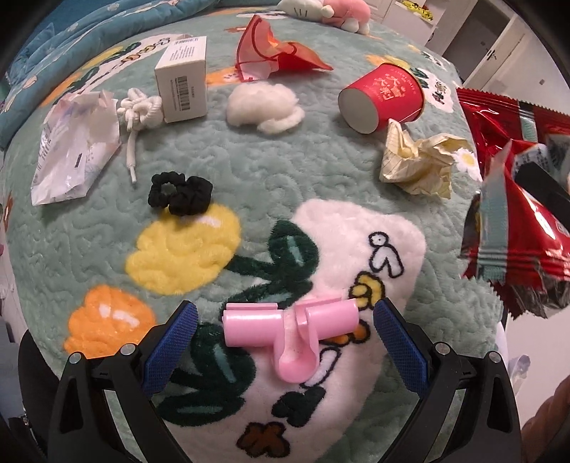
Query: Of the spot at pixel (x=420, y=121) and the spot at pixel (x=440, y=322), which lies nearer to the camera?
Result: The spot at pixel (x=440, y=322)
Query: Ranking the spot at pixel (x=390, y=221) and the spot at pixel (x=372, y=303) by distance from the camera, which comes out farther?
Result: The spot at pixel (x=390, y=221)
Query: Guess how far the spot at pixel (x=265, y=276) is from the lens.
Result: 130 millimetres
